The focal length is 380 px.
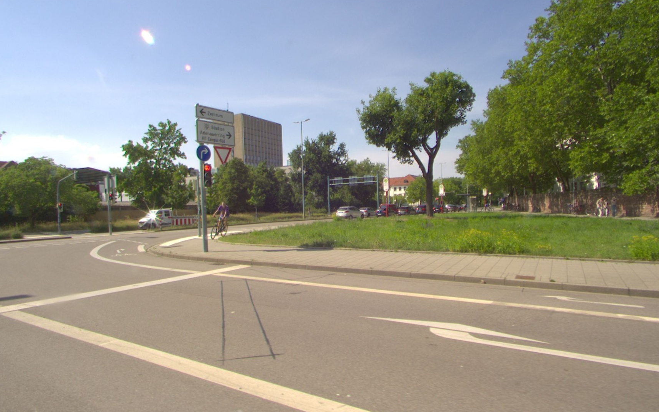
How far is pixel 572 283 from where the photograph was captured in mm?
7283

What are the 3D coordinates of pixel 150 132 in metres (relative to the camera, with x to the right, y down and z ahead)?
(-27.50, -10.88, 57.38)

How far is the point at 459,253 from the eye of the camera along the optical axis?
11.0 metres

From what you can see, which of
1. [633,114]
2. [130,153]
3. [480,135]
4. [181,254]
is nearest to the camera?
[181,254]

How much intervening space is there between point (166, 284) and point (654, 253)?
11273mm

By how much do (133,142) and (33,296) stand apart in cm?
5198

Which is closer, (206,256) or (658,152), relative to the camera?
(206,256)

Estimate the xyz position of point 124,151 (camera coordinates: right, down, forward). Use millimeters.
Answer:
(-29042, -7438, 52841)

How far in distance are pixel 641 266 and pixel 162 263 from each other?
12849 mm

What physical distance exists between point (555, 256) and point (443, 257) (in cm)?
279

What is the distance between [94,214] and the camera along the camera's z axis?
5739 cm

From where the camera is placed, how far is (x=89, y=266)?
11.4 meters

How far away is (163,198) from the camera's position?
51.9 metres

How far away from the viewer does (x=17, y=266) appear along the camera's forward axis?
37.9 feet

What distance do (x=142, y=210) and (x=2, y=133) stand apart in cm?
2269

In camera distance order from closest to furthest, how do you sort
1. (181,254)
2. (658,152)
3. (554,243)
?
(554,243) < (181,254) < (658,152)

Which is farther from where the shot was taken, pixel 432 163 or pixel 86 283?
pixel 432 163

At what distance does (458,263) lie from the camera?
9742mm

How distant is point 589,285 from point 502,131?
121 feet

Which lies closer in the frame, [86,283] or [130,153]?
[86,283]

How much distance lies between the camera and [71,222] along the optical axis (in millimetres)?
49891

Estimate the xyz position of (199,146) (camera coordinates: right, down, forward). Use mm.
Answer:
(-4759, -2092, 13731)

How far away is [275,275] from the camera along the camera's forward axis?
938 cm
